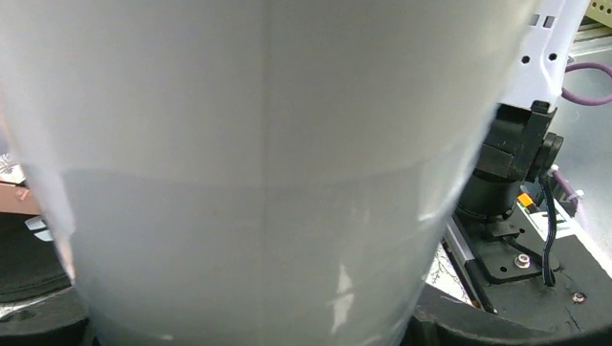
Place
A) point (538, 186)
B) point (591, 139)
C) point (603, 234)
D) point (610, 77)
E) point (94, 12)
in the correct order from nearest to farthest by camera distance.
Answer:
point (94, 12) → point (603, 234) → point (538, 186) → point (591, 139) → point (610, 77)

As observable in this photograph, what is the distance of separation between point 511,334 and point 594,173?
0.53 metres

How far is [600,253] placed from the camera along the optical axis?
42.9 cm

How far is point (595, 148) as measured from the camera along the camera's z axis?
0.54 meters

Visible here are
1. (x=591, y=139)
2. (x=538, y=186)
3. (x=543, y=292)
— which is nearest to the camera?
(x=543, y=292)

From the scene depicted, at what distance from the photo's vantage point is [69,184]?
0.05m

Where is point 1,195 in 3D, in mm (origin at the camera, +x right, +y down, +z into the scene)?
(-358, 26, 450)

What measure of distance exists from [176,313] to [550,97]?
1.209ft

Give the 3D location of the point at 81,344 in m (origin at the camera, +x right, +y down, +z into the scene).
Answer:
(-0.042, 0.032, 0.072)

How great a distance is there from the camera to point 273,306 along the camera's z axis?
59 millimetres

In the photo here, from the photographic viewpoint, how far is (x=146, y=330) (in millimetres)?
63

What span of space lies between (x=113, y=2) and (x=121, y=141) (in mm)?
15

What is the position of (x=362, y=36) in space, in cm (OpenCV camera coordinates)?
(0.6, -1.4, 4.5)

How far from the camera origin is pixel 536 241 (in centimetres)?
43.9

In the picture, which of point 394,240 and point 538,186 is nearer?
point 394,240

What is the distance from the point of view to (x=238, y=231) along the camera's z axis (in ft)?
0.17

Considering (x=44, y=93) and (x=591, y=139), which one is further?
(x=591, y=139)

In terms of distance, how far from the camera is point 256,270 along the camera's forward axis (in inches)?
2.17

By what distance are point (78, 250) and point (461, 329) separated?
0.07 m

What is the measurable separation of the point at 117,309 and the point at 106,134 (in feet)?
0.10

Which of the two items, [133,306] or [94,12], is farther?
[133,306]

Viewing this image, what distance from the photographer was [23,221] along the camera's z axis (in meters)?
0.51

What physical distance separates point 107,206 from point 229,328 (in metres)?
0.03
